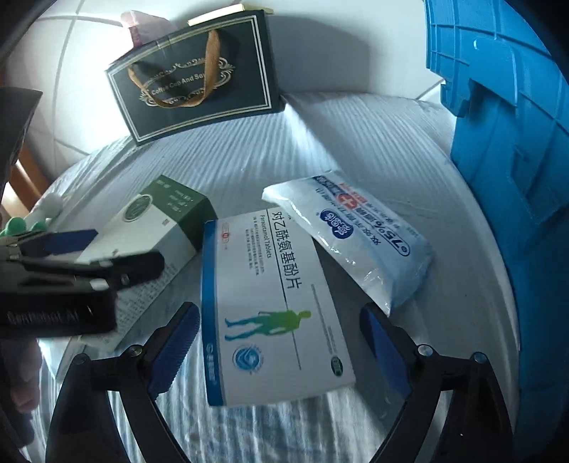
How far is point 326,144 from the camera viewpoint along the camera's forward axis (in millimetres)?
229

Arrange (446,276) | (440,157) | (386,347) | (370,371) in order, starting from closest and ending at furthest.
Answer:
(386,347) < (370,371) < (446,276) < (440,157)

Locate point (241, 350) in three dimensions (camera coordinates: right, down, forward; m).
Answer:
(-0.019, 0.053, 0.098)

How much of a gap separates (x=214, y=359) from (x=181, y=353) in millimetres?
17

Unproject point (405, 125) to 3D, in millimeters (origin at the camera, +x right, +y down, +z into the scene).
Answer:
(187, -176, 254)

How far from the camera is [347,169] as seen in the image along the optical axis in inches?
7.88

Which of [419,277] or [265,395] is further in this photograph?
[419,277]

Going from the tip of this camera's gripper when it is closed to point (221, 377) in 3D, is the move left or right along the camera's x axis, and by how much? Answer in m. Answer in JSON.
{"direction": "left", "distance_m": 0.030}

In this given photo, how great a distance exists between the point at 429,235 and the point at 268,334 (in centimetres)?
14.2

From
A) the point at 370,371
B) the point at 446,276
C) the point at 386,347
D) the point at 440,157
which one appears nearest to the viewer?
the point at 386,347

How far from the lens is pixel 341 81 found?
34.2 centimetres

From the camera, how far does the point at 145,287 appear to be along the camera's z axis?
0.13 metres

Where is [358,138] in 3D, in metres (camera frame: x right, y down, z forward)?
(0.096, -0.128, 0.235)

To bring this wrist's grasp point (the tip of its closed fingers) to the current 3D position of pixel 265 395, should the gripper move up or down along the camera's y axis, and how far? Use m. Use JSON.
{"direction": "down", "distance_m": 0.034}

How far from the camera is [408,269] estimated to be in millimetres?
116

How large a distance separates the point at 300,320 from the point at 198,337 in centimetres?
6.8

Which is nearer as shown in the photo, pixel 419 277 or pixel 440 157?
pixel 419 277

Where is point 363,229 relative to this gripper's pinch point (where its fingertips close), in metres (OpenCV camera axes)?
(0.051, -0.045, 0.001)

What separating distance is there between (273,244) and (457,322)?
137 millimetres

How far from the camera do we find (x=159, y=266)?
12.2 centimetres

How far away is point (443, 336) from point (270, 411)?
0.378 feet

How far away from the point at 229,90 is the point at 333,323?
1.092 feet

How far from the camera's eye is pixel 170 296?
0.471ft

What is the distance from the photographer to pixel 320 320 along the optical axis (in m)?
0.10

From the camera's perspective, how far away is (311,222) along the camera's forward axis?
136 millimetres

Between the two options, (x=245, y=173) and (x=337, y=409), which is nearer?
(x=337, y=409)

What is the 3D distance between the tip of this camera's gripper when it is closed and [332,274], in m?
0.04
